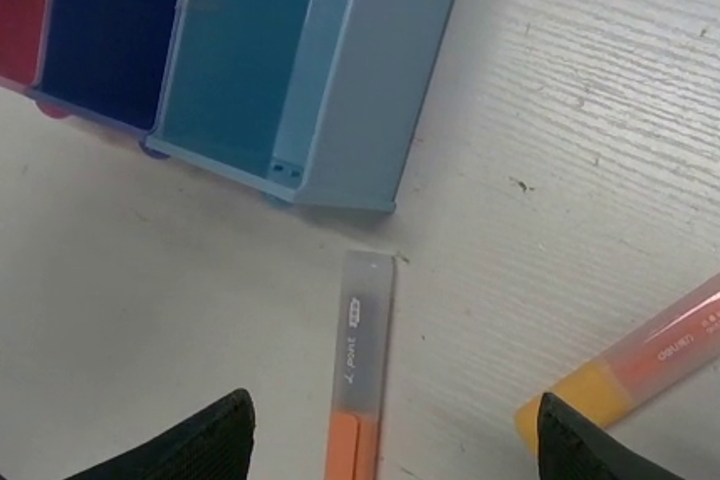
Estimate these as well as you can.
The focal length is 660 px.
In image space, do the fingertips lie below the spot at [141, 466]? no
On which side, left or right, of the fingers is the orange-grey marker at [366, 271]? left
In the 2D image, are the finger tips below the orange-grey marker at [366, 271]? yes
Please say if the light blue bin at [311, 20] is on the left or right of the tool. left
